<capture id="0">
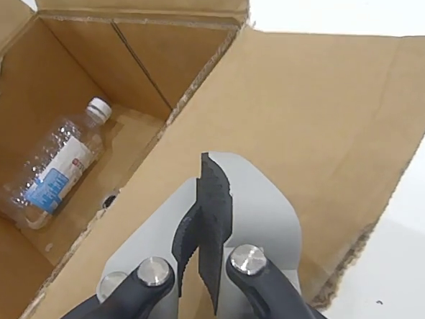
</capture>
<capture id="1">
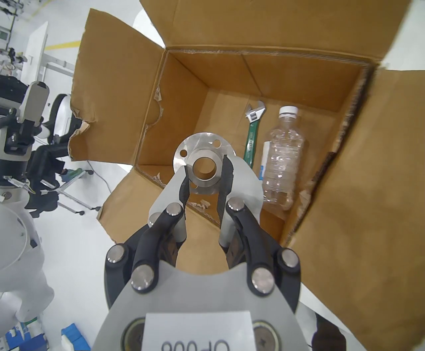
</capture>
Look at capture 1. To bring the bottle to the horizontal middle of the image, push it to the left.
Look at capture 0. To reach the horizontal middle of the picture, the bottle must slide right.
